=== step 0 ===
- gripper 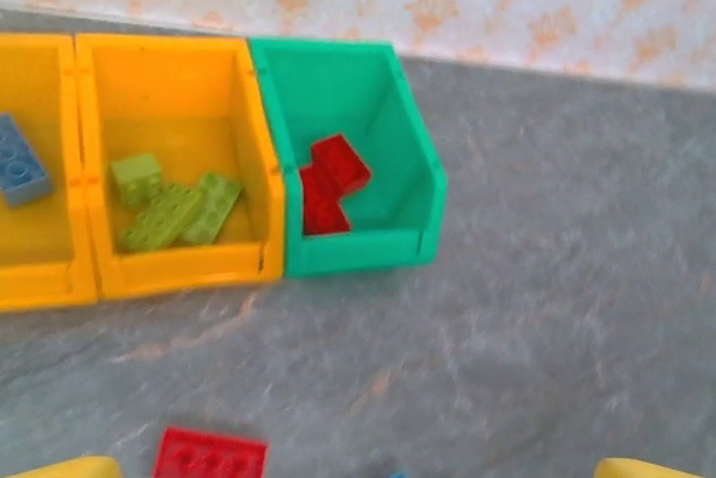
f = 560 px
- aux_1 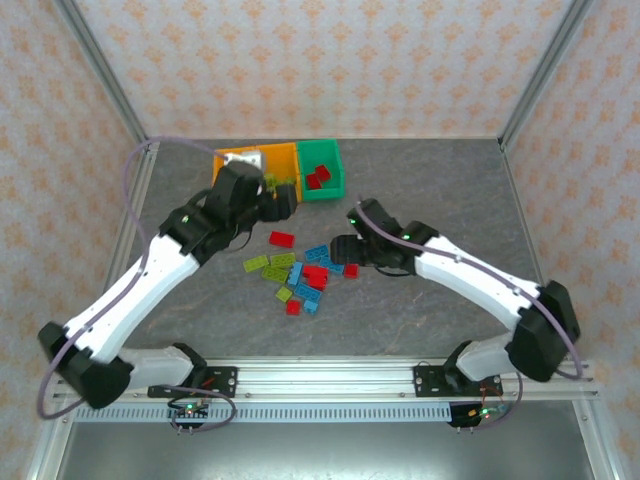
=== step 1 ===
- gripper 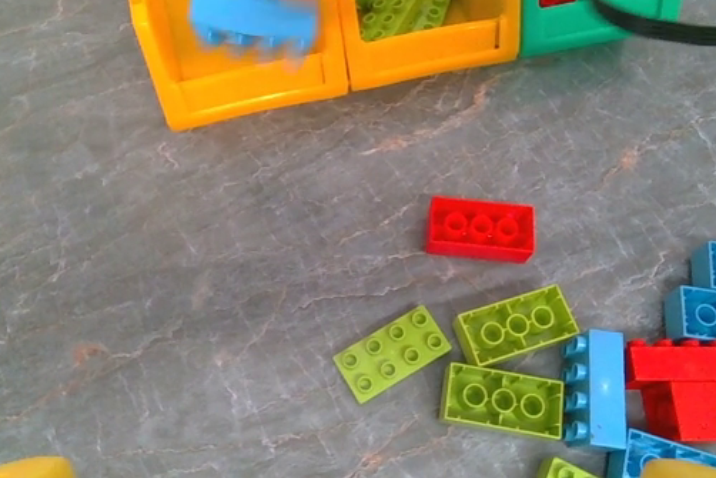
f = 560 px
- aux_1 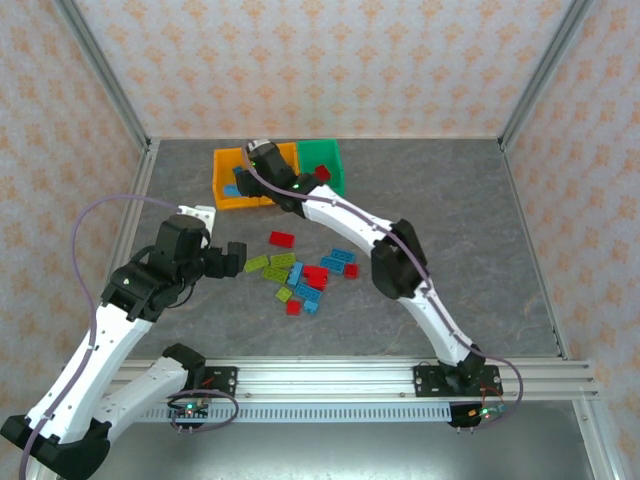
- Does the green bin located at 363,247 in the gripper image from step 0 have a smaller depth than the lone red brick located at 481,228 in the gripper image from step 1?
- no
